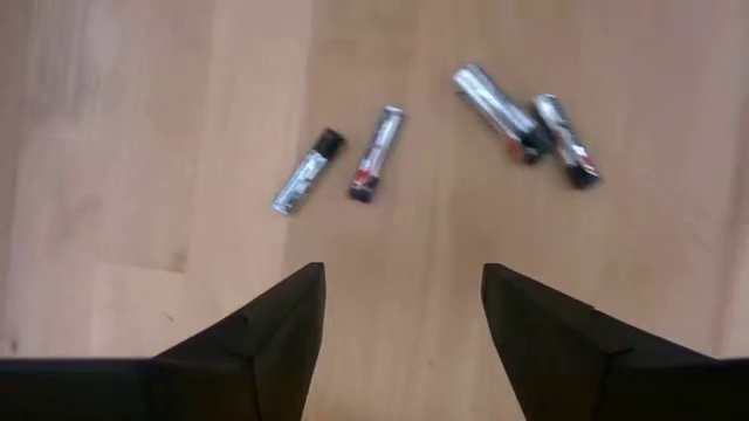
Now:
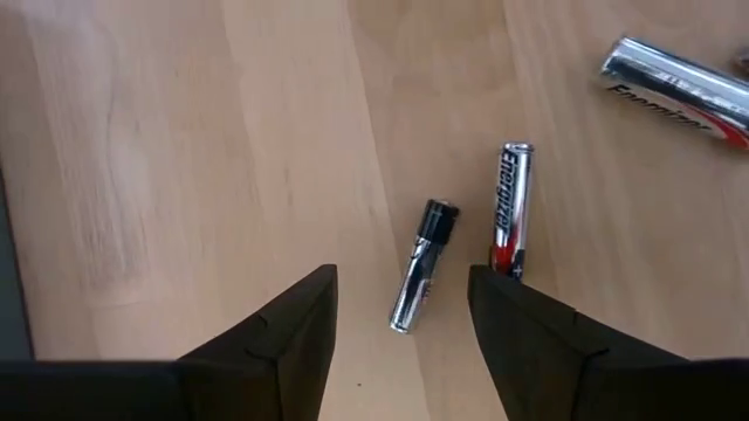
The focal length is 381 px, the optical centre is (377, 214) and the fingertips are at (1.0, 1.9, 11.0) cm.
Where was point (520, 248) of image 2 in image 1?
[376, 176]
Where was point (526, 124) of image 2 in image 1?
[408, 98]
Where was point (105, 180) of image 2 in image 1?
[75, 32]
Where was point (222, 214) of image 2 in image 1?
[170, 91]
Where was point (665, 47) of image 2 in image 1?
[496, 79]
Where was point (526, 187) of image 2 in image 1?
[389, 137]
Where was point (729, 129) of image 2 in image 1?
[512, 140]
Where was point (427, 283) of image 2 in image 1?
[311, 183]
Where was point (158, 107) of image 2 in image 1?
out of view
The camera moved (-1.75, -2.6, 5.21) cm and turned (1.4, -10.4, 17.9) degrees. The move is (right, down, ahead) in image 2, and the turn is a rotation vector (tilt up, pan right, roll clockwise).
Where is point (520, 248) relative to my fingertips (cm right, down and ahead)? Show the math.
Same point in image 1: (376, 176)
Lens distortion: small
With the camera's turn undone = (376, 176) rotated by (-1.4, 10.4, -17.9) degrees = (434, 176)
Shift in x = 434 - 520 = -86 px
Pixels from centre = 434 - 377 = 57 px
Depth = (focal length * move right - pixels from centre * move ahead) / shift = (381 * (-1.75) - 57 * 5.21) / (-86) = (-666.75 - 296.97) / (-86) = -963.72 / (-86) = 11.2 cm
Right of the camera = (x - centre x) * depth / focal length = (520 - 377) * 11.2 / 381 = 4.2 cm
Down from the camera = (y - centre y) * depth / focal length = (248 - 214) * 11.2 / 381 = 1.0 cm
From the fingertips = (right, down, depth) - fingertips = (4.2, 1.0, 11.2) - (1.0, 1.9, 11.0) = (3.2, -0.9, 0.2) cm
Between the fingers? maybe
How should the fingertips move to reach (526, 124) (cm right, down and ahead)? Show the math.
Same point in image 1: (408, 98)
Lens distortion: small
With the camera's turn undone = (408, 98) rotated by (-1.4, 10.4, -17.9) degrees = (441, 91)
Shift in x = 441 - 526 = -85 px
Pixels from centre = 441 - 377 = 64 px
Depth = (focal length * move right - pixels from centre * move ahead) / shift = (381 * (-1.75) - 64 * 5.21) / (-85) = (-666.75 - 333.44) / (-85) = -1000.19 / (-85) = 11.8 cm
Right of the camera = (x - centre x) * depth / focal length = (526 - 377) * 11.8 / 381 = 4.6 cm
Down from the camera = (y - centre y) * depth / focal length = (124 - 214) * 11.8 / 381 = -2.8 cm
From the fingertips = (right, down, depth) - fingertips = (4.6, -2.8, 11.8) - (1.0, 1.9, 11.0) = (3.6, -4.7, 0.8) cm
Between the fingers? no
